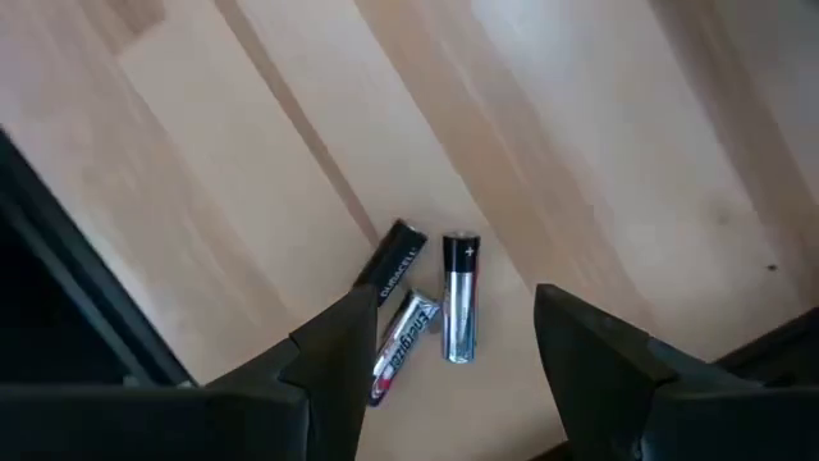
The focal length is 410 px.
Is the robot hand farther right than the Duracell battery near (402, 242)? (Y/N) Y.
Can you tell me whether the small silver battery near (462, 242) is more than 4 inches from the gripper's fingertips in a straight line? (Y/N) N.
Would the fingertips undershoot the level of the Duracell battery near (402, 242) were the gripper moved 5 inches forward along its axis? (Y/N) N.
